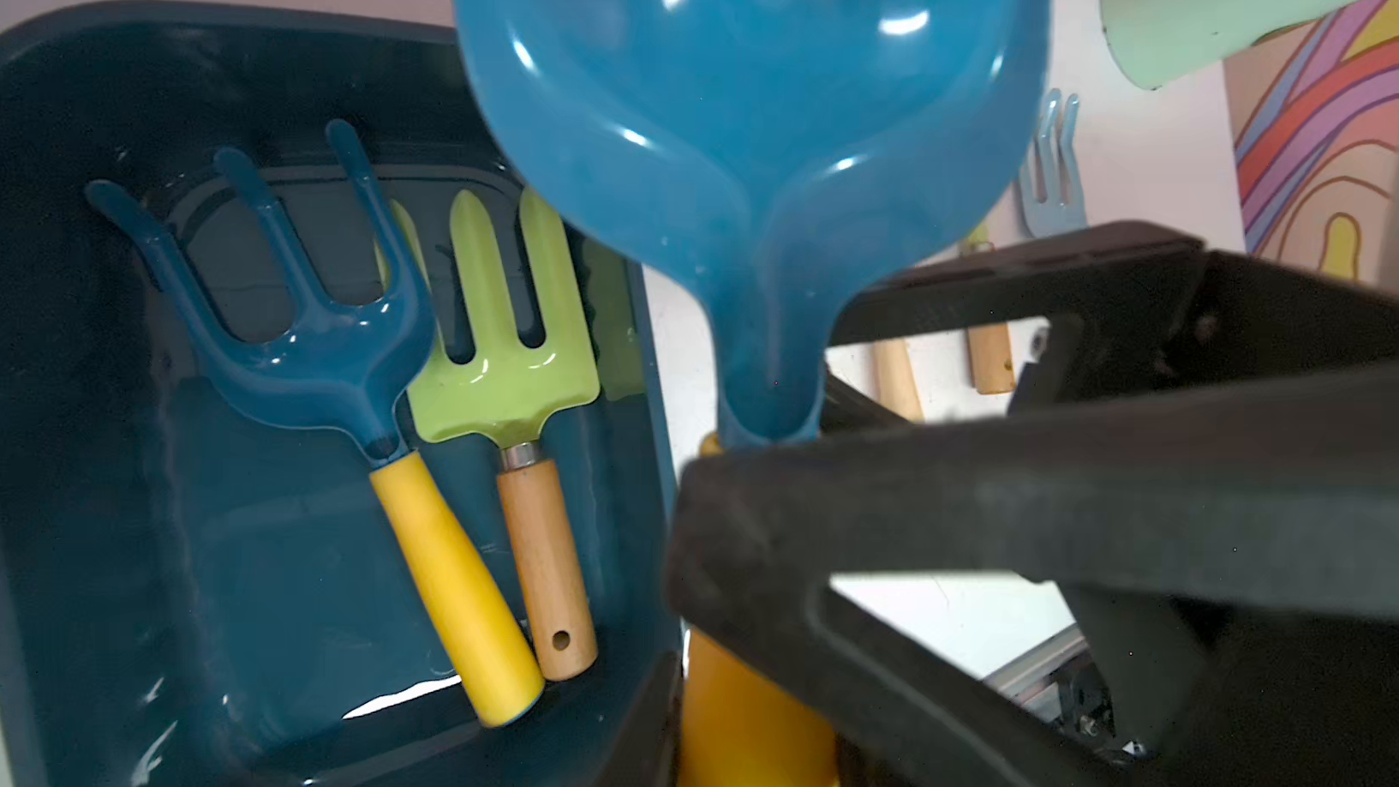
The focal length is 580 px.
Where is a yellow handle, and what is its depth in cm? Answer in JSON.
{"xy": [479, 631], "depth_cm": 21.2}
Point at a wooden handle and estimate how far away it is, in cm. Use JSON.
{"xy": [530, 488], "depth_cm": 22.2}
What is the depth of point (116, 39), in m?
0.15
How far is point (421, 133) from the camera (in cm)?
21.8
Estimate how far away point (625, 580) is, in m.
0.24
